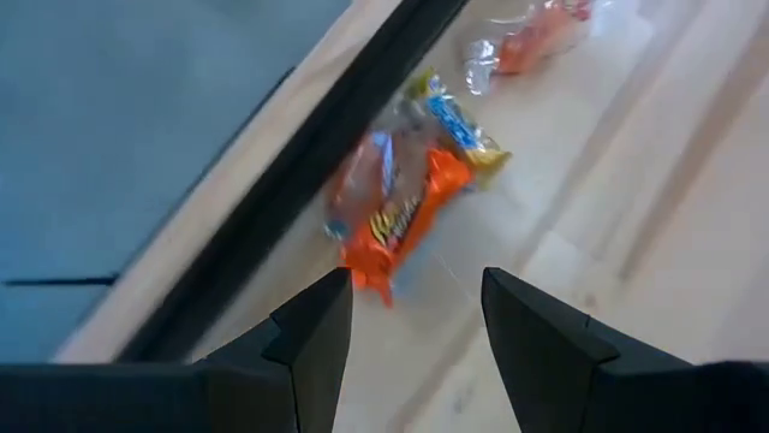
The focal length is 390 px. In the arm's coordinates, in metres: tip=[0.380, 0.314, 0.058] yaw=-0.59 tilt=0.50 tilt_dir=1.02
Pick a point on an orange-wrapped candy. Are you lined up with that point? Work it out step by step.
Orange-wrapped candy: at (397, 211)
Where the gripper would land: (414, 284)
Error right in the image ≈ -0.007 m
Error up in the image ≈ 0.028 m
Image right, in the arm's axes = (cos(yaw), sin(yaw)) = (cos(-0.59), sin(-0.59)) = (0.831, -0.556)
Image up, in the arm's axes = (-sin(yaw), cos(yaw)) = (0.556, 0.831)
Move = error right × image right + error up × image up = -0.007 × (0.831, -0.556) + 0.028 × (0.556, 0.831) = (0.010, 0.027) m
Goal = tip + move = (0.380, 0.314) + (0.010, 0.027) = (0.390, 0.341) m
Length of the move = √(0.010² + 0.027²) = 0.029 m
Lined up (within 0.02 m)? 0.029 ≥ 0.02, so no
